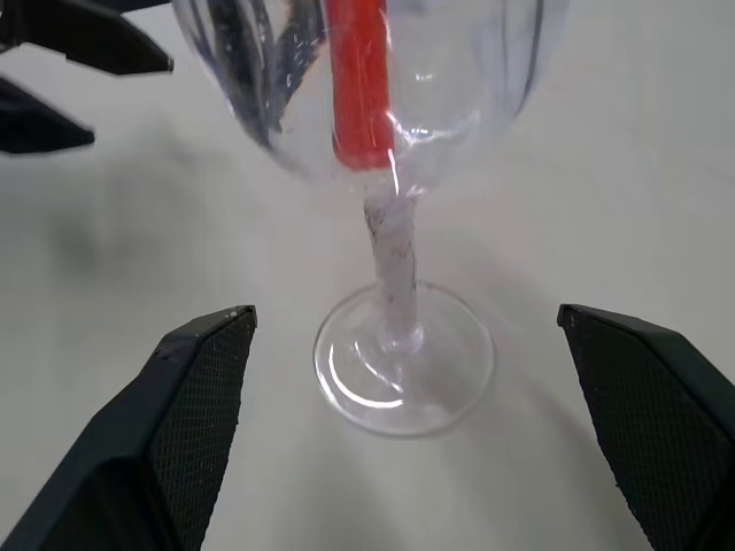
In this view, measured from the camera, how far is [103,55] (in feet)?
0.704

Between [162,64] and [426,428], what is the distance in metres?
0.204

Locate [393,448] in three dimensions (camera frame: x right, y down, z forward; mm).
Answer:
(11, 60, 157)

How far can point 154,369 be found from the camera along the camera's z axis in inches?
2.67

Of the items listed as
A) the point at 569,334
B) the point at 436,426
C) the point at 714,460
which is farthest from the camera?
the point at 436,426

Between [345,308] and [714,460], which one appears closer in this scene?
[714,460]

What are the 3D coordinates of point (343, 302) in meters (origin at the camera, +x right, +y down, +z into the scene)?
(-0.008, 0.013, 0.201)

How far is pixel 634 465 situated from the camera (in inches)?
2.93

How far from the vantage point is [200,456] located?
0.070 meters

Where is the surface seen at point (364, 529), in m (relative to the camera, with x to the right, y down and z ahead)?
(0.001, 0.078, 0.138)

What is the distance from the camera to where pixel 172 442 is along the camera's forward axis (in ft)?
0.202

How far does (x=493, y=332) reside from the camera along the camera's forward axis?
0.601ft

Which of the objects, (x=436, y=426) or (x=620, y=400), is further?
(x=436, y=426)

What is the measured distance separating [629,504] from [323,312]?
13.9 cm

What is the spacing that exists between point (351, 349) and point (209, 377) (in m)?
0.113

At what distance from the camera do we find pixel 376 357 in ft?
0.597

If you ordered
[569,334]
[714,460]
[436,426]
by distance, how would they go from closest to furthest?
[714,460]
[569,334]
[436,426]

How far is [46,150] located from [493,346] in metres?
0.188

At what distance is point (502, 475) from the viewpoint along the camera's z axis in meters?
0.143

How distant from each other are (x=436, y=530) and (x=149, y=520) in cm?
10.3

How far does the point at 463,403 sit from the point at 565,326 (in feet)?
0.244

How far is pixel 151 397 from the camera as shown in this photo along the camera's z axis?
6.2 centimetres
